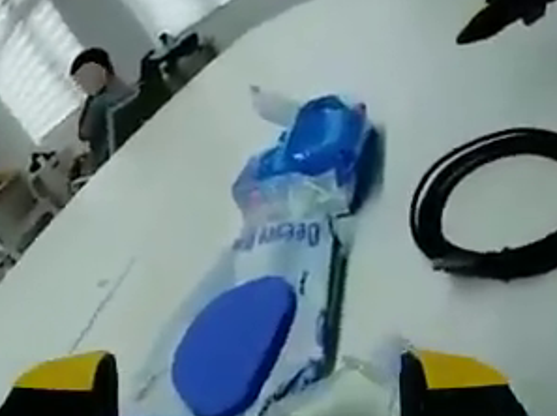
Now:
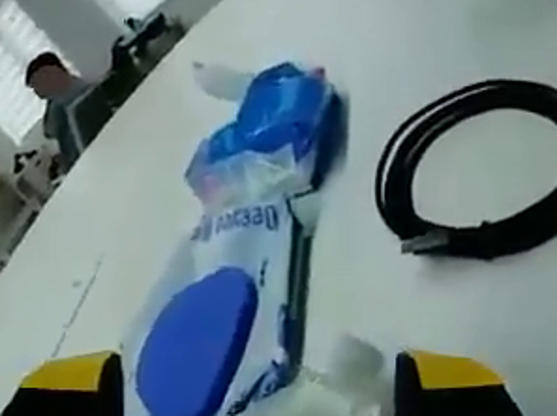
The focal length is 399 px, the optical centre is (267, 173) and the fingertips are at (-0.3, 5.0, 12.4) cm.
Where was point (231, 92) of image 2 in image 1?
[281, 118]
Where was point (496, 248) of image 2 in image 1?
[513, 271]
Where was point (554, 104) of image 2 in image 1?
out of view
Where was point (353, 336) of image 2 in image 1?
[398, 336]
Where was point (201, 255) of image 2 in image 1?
[242, 263]
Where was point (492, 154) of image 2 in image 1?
[513, 192]
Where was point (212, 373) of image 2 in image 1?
[251, 369]
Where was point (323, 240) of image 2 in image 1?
[358, 258]
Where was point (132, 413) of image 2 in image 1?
[159, 406]
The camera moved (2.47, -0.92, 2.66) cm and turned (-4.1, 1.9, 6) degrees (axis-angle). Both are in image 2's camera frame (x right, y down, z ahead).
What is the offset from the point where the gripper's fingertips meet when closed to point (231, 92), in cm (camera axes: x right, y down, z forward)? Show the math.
Match in image 1: (281, 118)
Lens distortion: small
Corrected for the turn = (281, 118) rotated by (4.1, -1.9, -6) degrees = (260, 88)
Parallax in x = 260 - 231 = 29 px
Pixels from centre = 260 - 267 = -7 px
Depth = (focal length * move right - pixels from centre * move ahead) / parallax = (399 * 2.47 - (-7) * 2.66) / 29 = (985.53 - (-18.62)) / 29 = 1004.15 / 29 = 34.6 cm
Right of the camera = (x - centre x) * depth / focal length = (231 - 267) * 34.6 / 399 = -3.1 cm
Down from the camera = (y - centre y) * depth / focal length = (92 - 173) * 34.6 / 399 = -7.0 cm
From the fingertips = (right, down, depth) - fingertips = (-3.1, -7.0, 34.6) - (-0.3, 5.0, 12.4) = (-2.8, -12.0, 22.2) cm
Would closing now pinch that exact spot? no
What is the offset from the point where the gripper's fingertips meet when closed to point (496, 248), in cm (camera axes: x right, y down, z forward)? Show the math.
Match in image 1: (513, 271)
Lens distortion: too large to triangulate
Estimated depth: about 15.9 cm
Right of the camera: about 10.5 cm
Down from the camera: about 3.5 cm
From the fingertips = (right, down, depth) - fingertips = (10.5, 3.5, 15.9) - (-0.3, 5.0, 12.4) = (10.8, -1.5, 3.5) cm
Would closing now pinch that exact spot? no
